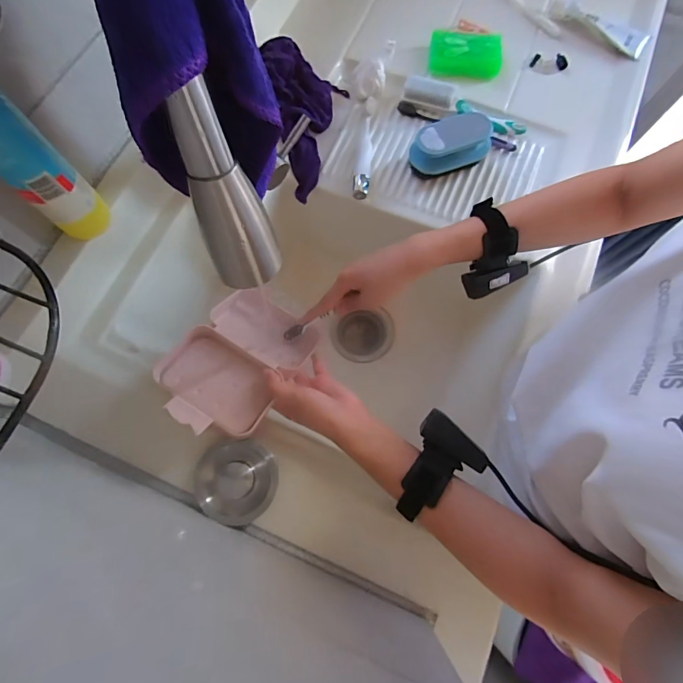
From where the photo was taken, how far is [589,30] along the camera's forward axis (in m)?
0.621

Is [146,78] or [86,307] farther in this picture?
[86,307]

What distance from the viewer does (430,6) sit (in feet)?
2.172

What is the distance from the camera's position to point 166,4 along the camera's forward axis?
0.500 feet

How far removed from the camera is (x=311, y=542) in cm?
41.3

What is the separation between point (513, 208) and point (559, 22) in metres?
0.451

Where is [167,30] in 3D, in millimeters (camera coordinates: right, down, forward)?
(-70, -124, 156)

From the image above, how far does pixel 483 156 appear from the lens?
542 millimetres

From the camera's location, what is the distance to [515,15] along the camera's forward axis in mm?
637

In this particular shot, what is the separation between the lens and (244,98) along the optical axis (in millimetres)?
201

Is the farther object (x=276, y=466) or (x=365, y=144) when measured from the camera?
(x=365, y=144)

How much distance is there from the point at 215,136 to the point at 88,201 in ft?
0.961

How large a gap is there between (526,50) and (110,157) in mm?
629

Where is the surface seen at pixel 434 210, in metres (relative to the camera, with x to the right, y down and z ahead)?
(0.131, -0.183, 0.552)

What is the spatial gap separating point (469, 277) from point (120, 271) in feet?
1.399

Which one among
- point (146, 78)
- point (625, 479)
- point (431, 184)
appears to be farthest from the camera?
point (431, 184)

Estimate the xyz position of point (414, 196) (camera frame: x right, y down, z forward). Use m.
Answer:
(0.104, -0.206, 0.558)

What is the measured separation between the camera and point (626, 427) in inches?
8.68

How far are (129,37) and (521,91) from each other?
0.628 meters

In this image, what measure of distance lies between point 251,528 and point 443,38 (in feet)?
2.367

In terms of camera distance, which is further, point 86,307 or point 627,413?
point 86,307

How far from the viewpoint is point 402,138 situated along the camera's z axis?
1.919ft

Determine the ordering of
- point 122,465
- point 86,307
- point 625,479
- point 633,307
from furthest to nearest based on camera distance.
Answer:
point 86,307 → point 122,465 → point 633,307 → point 625,479
